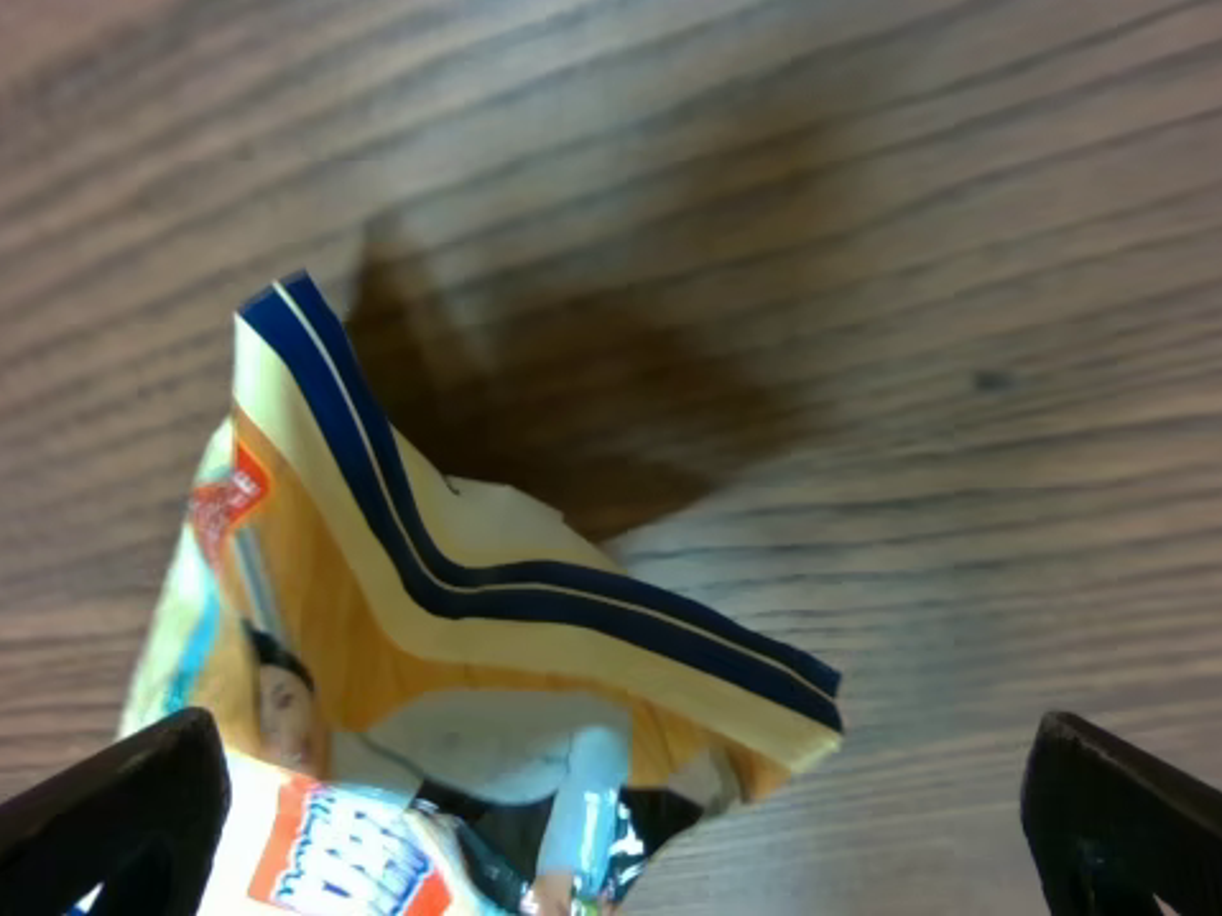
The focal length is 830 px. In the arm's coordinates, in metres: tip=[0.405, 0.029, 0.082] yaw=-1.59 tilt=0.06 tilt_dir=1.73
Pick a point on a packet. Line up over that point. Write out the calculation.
Packet: at (501, 713)
Spot straight below the gripper: (647, 441)
Offset right in the image: about -0.019 m
Offset up in the image: about -0.016 m
Image right, in the arm's axes = (cos(yaw), sin(yaw)) = (cos(-1.59), sin(-1.59)) = (-0.019, -1.000)
Image up, in the arm's axes = (-sin(yaw), cos(yaw)) = (1.000, -0.019)
Move = offset right * image right + offset up * image up = -0.019 * (-0.019, -1.000) + (-0.016) * (1.000, -0.019) = (-0.016, 0.019) m
New position = tip + move = (0.405, 0.029) + (-0.016, 0.019) = (0.389, 0.048) m
Distance to move = sqrt((-0.016)^2 + 0.019^2) = 0.025 m
Lined up already (within 0.02 m)? 0.025 >= 0.02, so no
